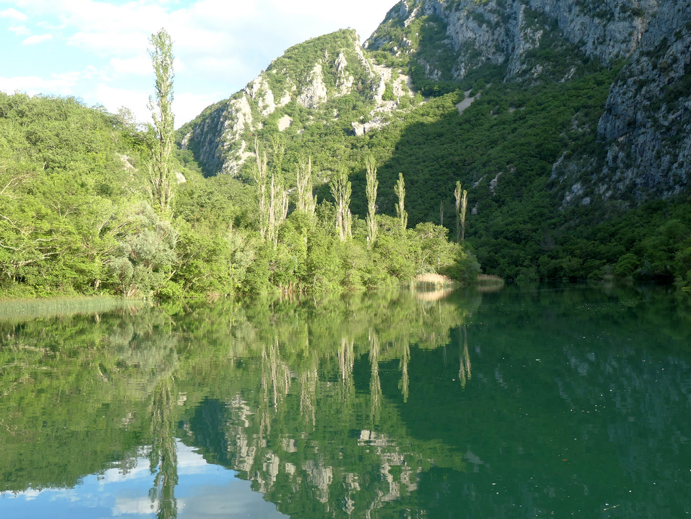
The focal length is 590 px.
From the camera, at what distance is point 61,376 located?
14624 mm

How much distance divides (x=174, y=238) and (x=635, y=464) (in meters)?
32.9

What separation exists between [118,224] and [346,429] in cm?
3020

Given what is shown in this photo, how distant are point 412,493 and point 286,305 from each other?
3232cm

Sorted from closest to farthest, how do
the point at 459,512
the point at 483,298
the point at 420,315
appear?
the point at 459,512 → the point at 420,315 → the point at 483,298

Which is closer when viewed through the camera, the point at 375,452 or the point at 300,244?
the point at 375,452

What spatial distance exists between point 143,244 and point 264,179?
22.0 m

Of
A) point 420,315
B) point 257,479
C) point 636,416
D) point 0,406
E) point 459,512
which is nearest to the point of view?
point 459,512

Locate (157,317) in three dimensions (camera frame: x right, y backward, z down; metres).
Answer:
(-9.11, -30.57, 2.83)

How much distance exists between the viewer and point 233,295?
46.8m

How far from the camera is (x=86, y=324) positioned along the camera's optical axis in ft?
87.6

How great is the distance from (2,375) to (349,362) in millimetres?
8174

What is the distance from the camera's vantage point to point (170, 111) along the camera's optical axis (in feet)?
140

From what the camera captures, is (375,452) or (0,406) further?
(0,406)

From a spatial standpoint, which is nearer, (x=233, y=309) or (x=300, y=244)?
(x=233, y=309)

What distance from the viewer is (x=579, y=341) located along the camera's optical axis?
18942 mm

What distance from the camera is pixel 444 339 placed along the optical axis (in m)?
21.0

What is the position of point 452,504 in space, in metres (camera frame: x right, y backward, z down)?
(1.21, -6.66, 2.76)

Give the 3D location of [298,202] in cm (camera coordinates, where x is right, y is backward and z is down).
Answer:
(-484, -6354, -604)

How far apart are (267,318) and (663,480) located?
78.8 ft

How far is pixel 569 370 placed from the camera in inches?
552

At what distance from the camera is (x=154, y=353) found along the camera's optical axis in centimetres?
1814

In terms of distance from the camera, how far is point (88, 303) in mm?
34300
